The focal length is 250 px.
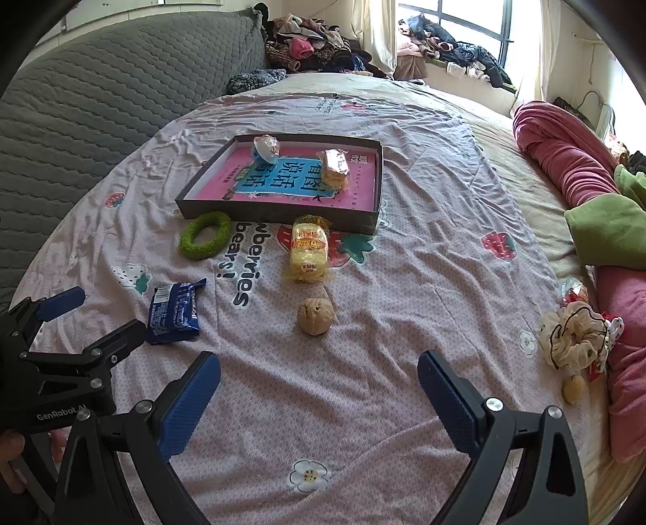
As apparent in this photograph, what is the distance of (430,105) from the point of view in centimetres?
76.8

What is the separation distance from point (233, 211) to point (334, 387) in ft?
0.871

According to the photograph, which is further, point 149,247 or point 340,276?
point 149,247

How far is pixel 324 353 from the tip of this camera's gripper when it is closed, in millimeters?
86

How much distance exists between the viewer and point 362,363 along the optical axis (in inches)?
8.10

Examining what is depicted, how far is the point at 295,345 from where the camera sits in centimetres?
21.6

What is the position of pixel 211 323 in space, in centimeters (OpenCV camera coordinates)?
(-11.0, 4.1, 23.1)

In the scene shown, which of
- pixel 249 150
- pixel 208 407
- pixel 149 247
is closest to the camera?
pixel 208 407

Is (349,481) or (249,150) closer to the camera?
(349,481)

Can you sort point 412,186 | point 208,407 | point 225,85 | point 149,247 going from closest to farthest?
point 208,407
point 149,247
point 412,186
point 225,85

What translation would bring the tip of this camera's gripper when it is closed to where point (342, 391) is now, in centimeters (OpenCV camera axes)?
(1.7, 5.5, 6.5)

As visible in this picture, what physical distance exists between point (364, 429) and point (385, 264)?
0.588 feet

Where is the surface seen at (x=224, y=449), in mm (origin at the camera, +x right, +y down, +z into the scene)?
(-79, 137, 158)

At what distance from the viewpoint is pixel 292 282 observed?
0.259 meters

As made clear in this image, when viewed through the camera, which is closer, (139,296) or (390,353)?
(390,353)

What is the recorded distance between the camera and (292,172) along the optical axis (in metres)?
0.395

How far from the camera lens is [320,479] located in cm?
15.1

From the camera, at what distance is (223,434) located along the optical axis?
16.6cm

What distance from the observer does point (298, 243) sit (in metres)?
0.264

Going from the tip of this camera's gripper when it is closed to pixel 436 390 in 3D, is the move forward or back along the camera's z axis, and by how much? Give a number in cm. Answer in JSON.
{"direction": "back", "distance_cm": 3.7}

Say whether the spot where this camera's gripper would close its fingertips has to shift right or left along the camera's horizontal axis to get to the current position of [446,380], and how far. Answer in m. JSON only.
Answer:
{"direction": "right", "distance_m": 0.051}

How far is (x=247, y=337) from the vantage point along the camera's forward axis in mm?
220

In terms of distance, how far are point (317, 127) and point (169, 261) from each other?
1.450 ft

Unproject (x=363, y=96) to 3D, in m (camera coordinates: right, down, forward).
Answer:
(0.163, -0.713, 0.746)

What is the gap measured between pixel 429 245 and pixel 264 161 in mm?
303

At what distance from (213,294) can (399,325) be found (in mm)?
195

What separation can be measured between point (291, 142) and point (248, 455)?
1.685 ft
